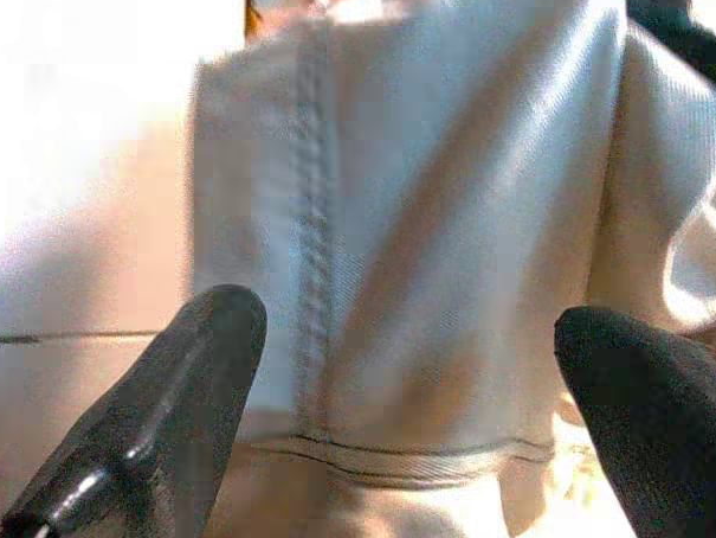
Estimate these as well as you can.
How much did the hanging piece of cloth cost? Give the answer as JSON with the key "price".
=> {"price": "can't tell from the photo"}
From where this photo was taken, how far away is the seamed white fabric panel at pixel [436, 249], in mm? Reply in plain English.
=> Roughly 110 mm.
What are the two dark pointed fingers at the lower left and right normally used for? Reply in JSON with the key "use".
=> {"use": "gripping and holding objects"}
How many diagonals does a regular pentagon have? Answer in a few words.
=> Five diagonals.
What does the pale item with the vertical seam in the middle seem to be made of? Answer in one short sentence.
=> It seems to be made of woven fabric.
